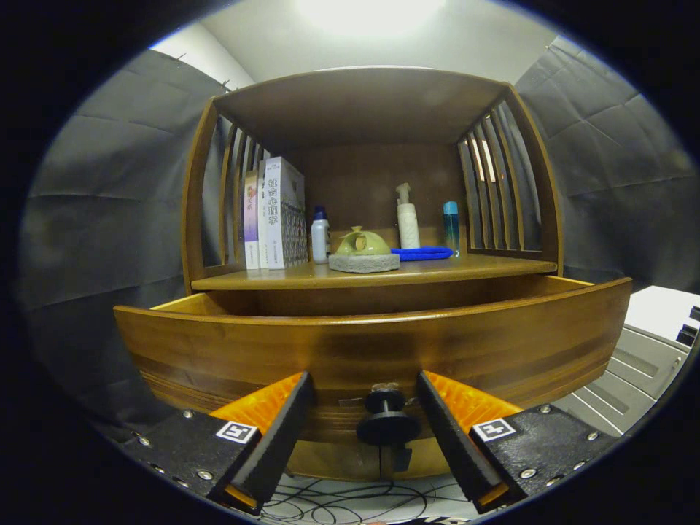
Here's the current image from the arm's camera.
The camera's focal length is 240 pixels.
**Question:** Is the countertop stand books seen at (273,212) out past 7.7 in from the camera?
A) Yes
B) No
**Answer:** A

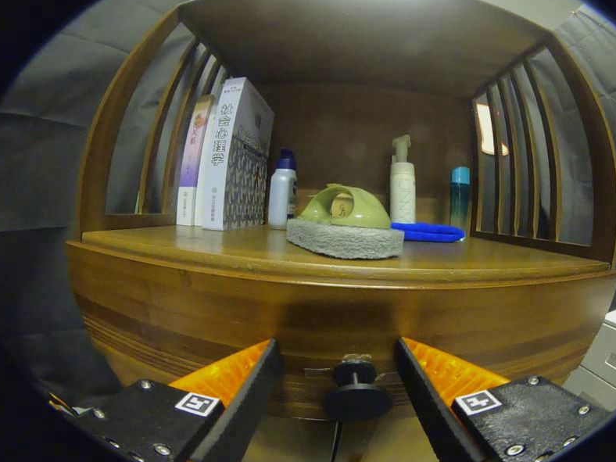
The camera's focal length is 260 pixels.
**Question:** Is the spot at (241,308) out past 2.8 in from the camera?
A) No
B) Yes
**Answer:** B

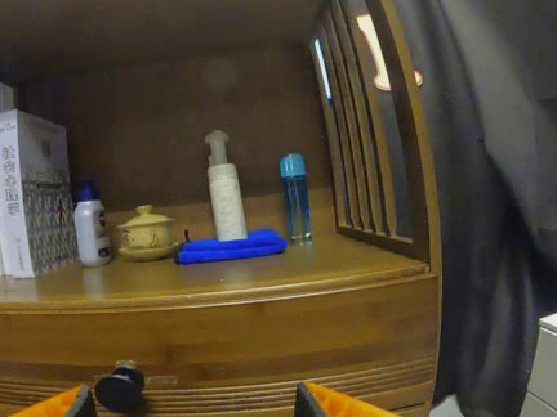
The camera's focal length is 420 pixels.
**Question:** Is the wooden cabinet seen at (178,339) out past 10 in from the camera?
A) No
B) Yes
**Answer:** B

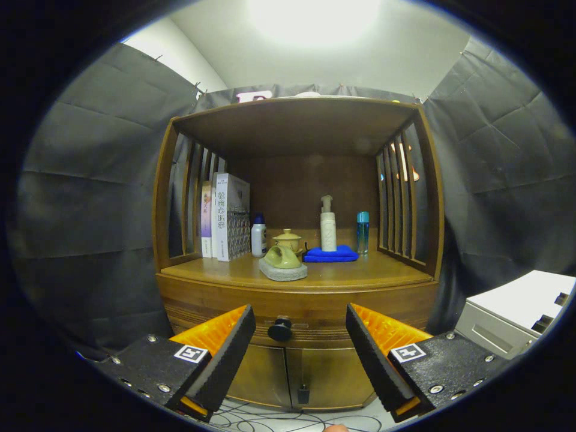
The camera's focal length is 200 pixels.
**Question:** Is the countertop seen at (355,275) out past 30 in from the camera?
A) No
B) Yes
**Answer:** A

